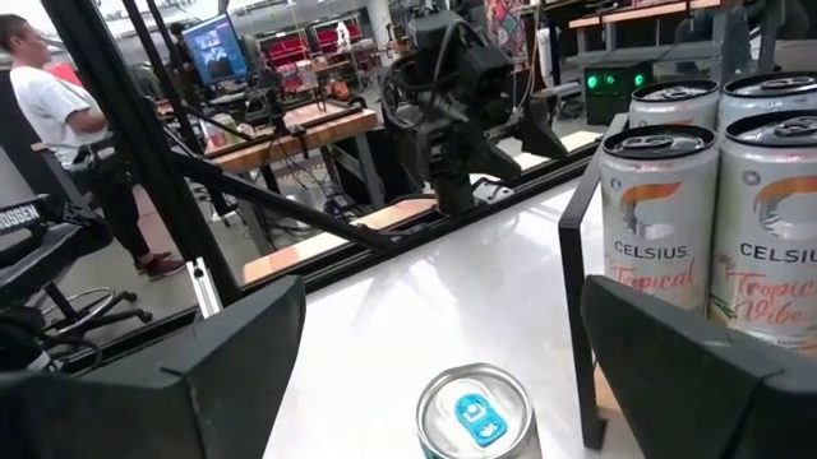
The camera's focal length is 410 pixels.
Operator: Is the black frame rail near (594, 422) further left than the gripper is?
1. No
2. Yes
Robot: 1
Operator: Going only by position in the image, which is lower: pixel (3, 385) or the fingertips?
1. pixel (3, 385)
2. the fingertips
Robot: 1
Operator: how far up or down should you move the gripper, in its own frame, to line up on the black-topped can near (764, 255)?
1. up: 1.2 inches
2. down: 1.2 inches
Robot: 2
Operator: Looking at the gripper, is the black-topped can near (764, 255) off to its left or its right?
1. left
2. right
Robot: 2
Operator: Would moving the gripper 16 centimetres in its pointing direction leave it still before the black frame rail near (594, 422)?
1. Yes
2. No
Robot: 2
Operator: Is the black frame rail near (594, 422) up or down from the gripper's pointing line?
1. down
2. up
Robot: 1
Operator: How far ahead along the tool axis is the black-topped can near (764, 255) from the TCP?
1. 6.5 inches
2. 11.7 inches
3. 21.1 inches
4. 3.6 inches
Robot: 4
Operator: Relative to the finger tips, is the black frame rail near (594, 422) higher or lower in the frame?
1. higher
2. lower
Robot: 2
